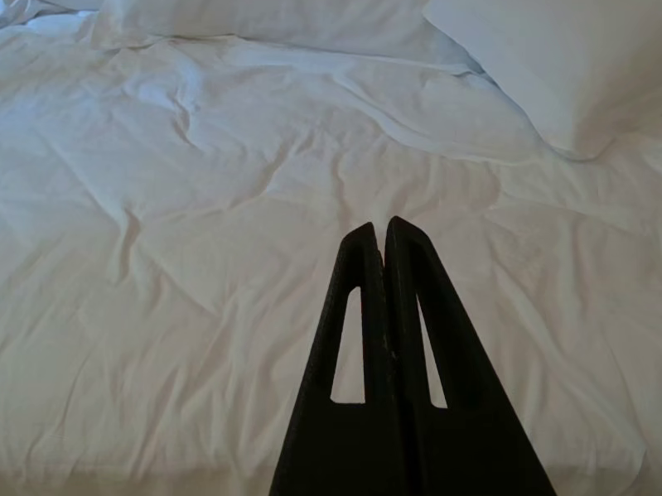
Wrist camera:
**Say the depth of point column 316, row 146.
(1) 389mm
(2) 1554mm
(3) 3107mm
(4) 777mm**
(4)

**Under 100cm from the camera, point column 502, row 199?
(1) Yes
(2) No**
(1)

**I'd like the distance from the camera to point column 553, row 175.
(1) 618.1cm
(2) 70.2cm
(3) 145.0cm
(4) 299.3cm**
(2)

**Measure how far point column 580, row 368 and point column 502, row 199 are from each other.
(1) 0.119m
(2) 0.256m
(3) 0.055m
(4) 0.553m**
(2)

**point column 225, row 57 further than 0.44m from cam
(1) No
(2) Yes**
(2)

